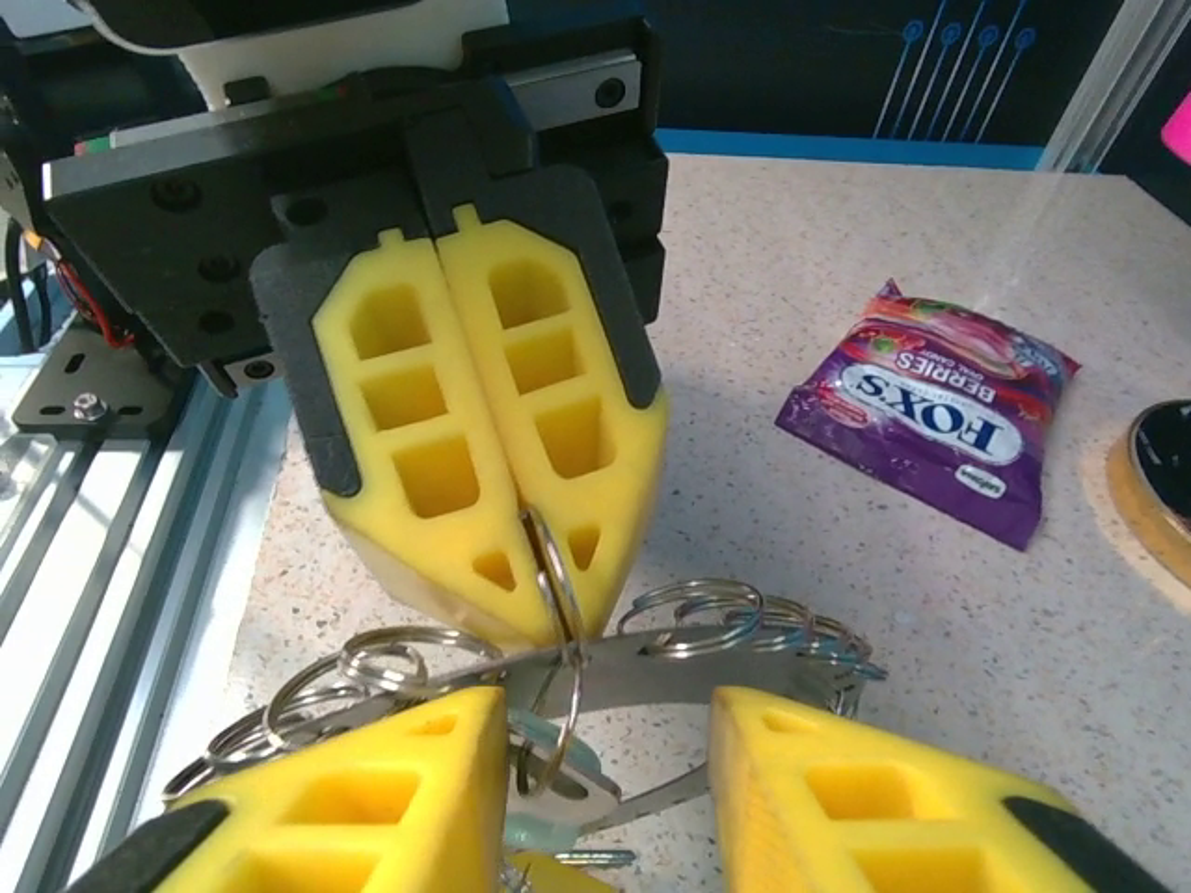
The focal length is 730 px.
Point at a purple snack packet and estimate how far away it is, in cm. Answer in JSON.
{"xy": [931, 400], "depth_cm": 38.7}
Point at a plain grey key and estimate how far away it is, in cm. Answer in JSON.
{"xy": [577, 791], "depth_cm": 10.6}
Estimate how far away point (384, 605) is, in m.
0.300
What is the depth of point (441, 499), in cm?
10.7
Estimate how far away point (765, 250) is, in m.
0.529
